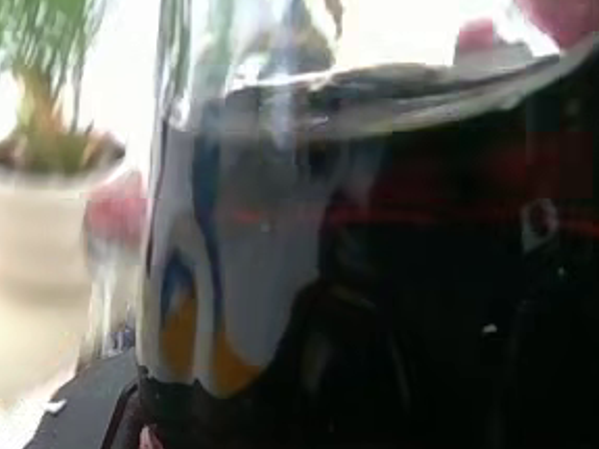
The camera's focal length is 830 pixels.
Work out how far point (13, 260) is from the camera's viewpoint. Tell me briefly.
It's about 48.3 centimeters away.

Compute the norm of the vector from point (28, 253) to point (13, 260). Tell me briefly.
Roughly 1.0 centimeters.

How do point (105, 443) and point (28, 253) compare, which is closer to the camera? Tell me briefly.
It looks like point (105, 443) is nearer.

